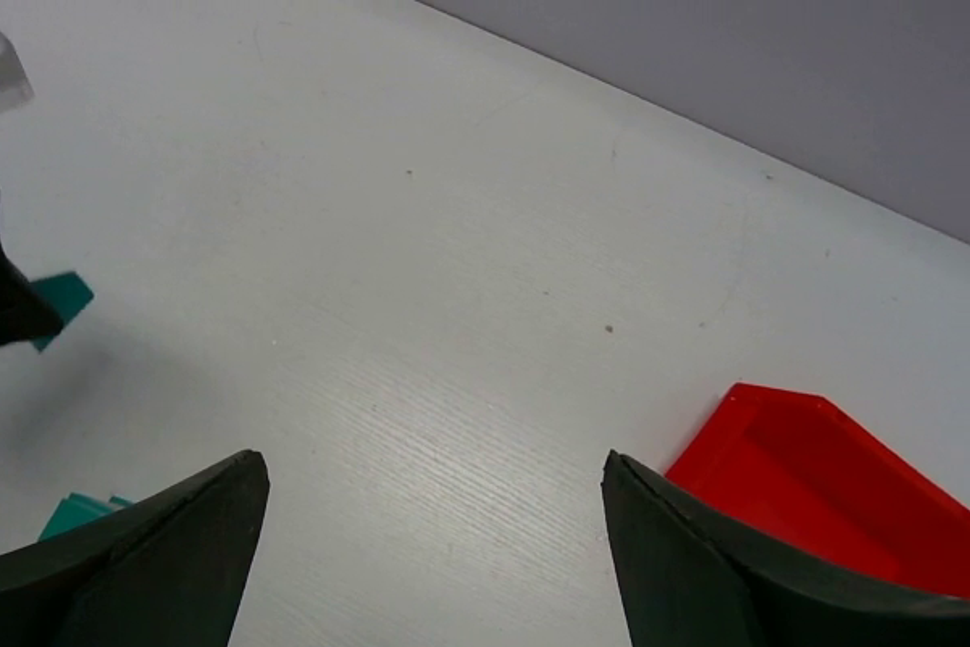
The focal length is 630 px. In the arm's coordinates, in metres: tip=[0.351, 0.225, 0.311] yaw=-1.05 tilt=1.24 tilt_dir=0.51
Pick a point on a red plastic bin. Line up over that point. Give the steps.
Red plastic bin: at (780, 460)
Going straight down, the gripper lands at: (438, 571)
Error right in the picture ≈ 0.244 m
Error up in the picture ≈ 0.078 m
Picture right, in the arm's axes = (cos(yaw), sin(yaw)) = (cos(-1.05), sin(-1.05)) = (0.498, -0.867)
Picture up, in the arm's axes = (-sin(yaw), cos(yaw)) = (0.867, 0.498)
Move = error right * picture right + error up * picture up = 0.244 * (0.498, -0.867) + 0.078 * (0.867, 0.498) = (0.189, -0.173) m
Target = tip + move = (0.351, 0.225) + (0.189, -0.173) = (0.540, 0.052) m
Distance to move = sqrt(0.189^2 + (-0.173)^2) = 0.256 m
Lined up to begin with (within 0.02 m)? 0.256 >= 0.02, so no
